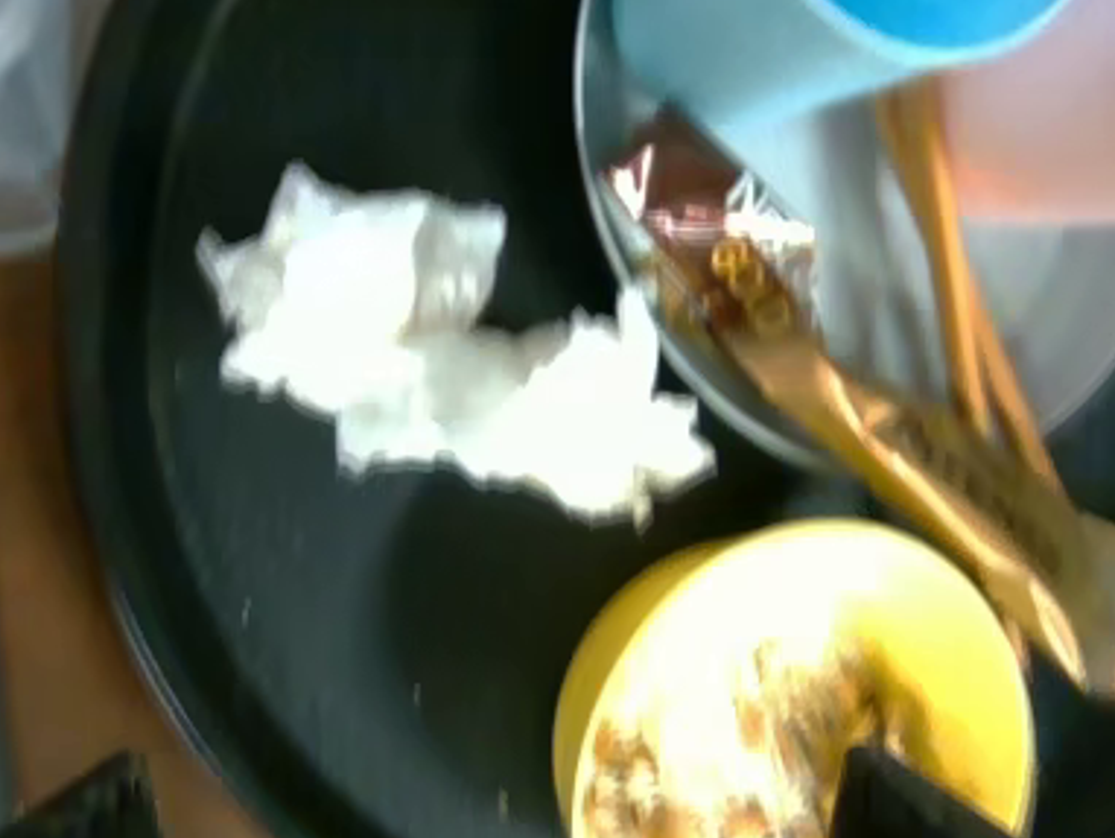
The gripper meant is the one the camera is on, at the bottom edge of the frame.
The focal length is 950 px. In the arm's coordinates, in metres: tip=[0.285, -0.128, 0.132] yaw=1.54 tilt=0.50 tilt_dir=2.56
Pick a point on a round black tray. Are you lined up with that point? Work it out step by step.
Round black tray: at (357, 611)
Spot straight below the gripper: (342, 579)
Gap right in the image ≈ 0.004 m
Gap up in the image ≈ -0.008 m
Image right, in the arm's axes = (cos(yaw), sin(yaw)) = (cos(1.54), sin(1.54)) = (0.031, 1.000)
Image up, in the arm's axes = (-sin(yaw), cos(yaw)) = (-1.000, 0.031)
Move = gap right * image right + gap up * image up = 0.004 * (0.031, 1.000) + (-0.008) * (-1.000, 0.031) = (0.008, 0.004) m
New position = tip + move = (0.285, -0.128) + (0.008, 0.004) = (0.293, -0.124) m
Distance to move = sqrt(0.008^2 + 0.004^2) = 0.009 m
Lined up (within 0.02 m)? 0.009 < 0.02, so yes
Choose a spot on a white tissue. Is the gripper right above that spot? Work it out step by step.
White tissue: at (357, 287)
Spot straight below the gripper: (342, 579)
Gap right in the image ≈ -0.001 m
Gap up in the image ≈ 0.064 m
Image right, in the arm's axes = (cos(yaw), sin(yaw)) = (cos(1.54), sin(1.54)) = (0.031, 1.000)
Image up, in the arm's axes = (-sin(yaw), cos(yaw)) = (-1.000, 0.031)
Move = gap right * image right + gap up * image up = -0.001 * (0.031, 1.000) + 0.064 * (-1.000, 0.031) = (-0.064, 0.001) m
New position = tip + move = (0.285, -0.128) + (-0.064, 0.001) = (0.221, -0.127) m
Distance to move = sqrt((-0.064)^2 + 0.001^2) = 0.064 m
Lined up (within 0.02 m)? 0.064 >= 0.02, so no
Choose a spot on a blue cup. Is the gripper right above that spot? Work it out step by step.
Blue cup: at (777, 24)
Spot straight below the gripper: (342, 579)
Gap right in the image ≈ 0.073 m
Gap up in the image ≈ 0.112 m
Image right, in the arm's axes = (cos(yaw), sin(yaw)) = (cos(1.54), sin(1.54)) = (0.031, 1.000)
Image up, in the arm's axes = (-sin(yaw), cos(yaw)) = (-1.000, 0.031)
Move = gap right * image right + gap up * image up = 0.073 * (0.031, 1.000) + 0.112 * (-1.000, 0.031) = (-0.110, 0.076) m
New position = tip + move = (0.285, -0.128) + (-0.110, 0.076) = (0.175, -0.052) m
Distance to move = sqrt((-0.110)^2 + 0.076^2) = 0.134 m
Lined up (within 0.02 m)? 0.134 >= 0.02, so no
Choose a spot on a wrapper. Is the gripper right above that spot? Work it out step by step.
Wrapper: at (1069, 576)
Spot straight below the gripper: (342, 579)
Gap right in the image ≈ 0.163 m
Gap up in the image ≈ 0.004 m
Image right, in the arm's axes = (cos(yaw), sin(yaw)) = (cos(1.54), sin(1.54)) = (0.031, 1.000)
Image up, in the arm's axes = (-sin(yaw), cos(yaw)) = (-1.000, 0.031)
Move = gap right * image right + gap up * image up = 0.163 * (0.031, 1.000) + 0.004 * (-1.000, 0.031) = (0.001, 0.163) m
New position = tip + move = (0.285, -0.128) + (0.001, 0.163) = (0.286, 0.035) m
Distance to move = sqrt(0.001^2 + 0.163^2) = 0.163 m
Lined up (within 0.02 m)? 0.163 >= 0.02, so no
